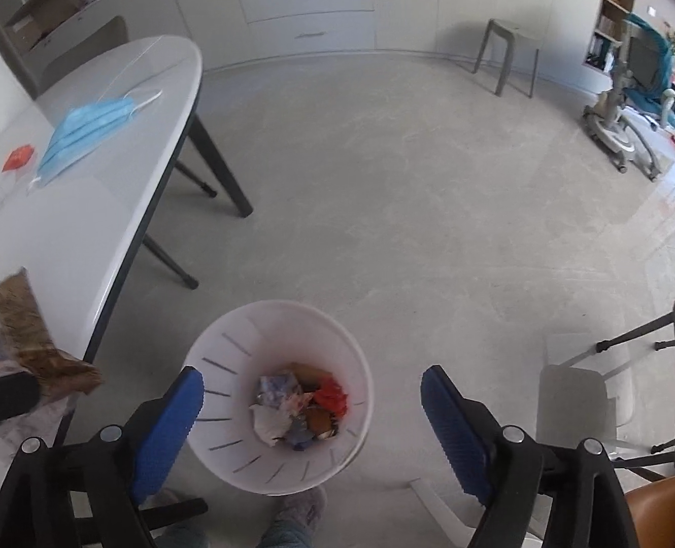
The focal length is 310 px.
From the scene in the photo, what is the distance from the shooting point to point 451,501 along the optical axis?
677 mm

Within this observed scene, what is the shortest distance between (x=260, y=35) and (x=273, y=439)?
85.83 inches

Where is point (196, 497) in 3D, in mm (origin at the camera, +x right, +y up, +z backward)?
(-416, -680, -703)

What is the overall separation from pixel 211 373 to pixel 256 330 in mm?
96

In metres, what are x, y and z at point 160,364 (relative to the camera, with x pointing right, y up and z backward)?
(-0.592, -0.301, -0.902)

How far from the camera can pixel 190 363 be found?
0.38 metres

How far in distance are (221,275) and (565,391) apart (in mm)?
1253

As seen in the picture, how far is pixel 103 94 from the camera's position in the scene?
0.35 m

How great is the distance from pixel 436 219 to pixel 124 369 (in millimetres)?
1251

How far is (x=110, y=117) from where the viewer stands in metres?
0.27

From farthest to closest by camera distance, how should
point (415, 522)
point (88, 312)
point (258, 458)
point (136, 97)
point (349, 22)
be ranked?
point (349, 22) > point (415, 522) > point (258, 458) > point (136, 97) > point (88, 312)

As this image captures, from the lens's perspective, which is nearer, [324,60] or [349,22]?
[349,22]

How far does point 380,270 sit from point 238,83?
1549 mm

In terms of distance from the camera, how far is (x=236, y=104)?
1525mm

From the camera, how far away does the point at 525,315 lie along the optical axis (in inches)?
35.75

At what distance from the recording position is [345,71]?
1.60m

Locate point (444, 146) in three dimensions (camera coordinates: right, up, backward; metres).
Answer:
(0.486, 0.569, -1.262)

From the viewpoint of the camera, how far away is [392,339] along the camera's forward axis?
907 millimetres

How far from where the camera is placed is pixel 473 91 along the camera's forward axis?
1.48 metres

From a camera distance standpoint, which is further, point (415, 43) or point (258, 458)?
point (415, 43)

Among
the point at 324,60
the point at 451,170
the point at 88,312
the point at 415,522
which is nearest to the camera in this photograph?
the point at 88,312

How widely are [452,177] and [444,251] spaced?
0.36 meters

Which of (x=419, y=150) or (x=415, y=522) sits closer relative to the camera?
(x=415, y=522)
